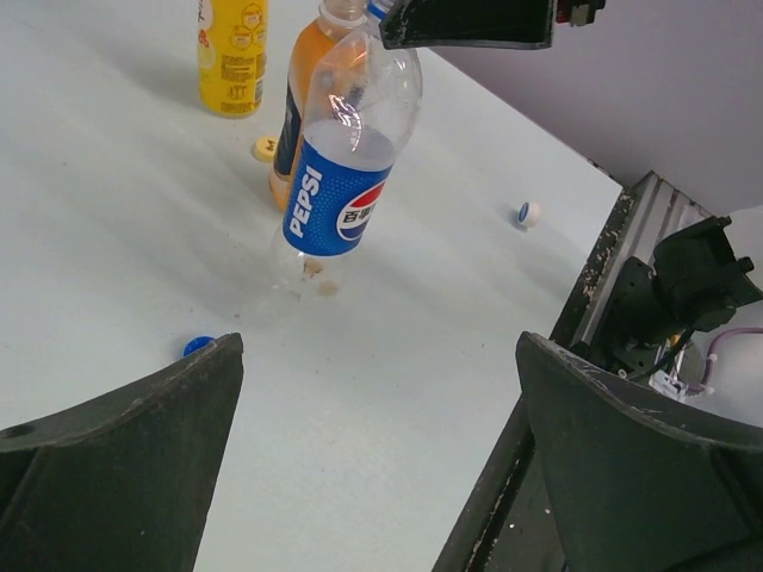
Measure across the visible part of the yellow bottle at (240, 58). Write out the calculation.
Physical span ≈ 6.7 cm
Opposite edges: (198, 58), (266, 58)
Span in pixels = 266 − 198 = 68 px
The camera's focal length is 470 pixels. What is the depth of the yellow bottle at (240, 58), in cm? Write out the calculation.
Distance = focal length × physical span ÷ span in pixels = 470 × 6.7 ÷ 68 = 46.3 cm
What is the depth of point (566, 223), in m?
0.595
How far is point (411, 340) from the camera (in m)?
0.441
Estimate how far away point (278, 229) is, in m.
0.457
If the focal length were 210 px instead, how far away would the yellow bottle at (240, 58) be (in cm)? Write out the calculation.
Distance = focal length × physical span ÷ span in pixels = 210 × 6.7 ÷ 68 = 20.7 cm
